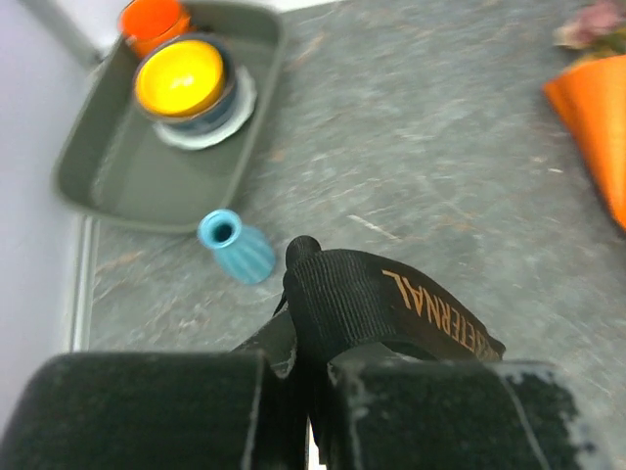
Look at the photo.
[INFO] distance camera to the black ribbon at (391, 303): 9.9 cm
[INFO] the grey tray at (108, 176) depth (from camera): 54.2 cm
[INFO] the spot at (303, 187) depth (from camera): 50.1 cm
[INFO] the spot at (63, 168) camera distance: 49.3 cm
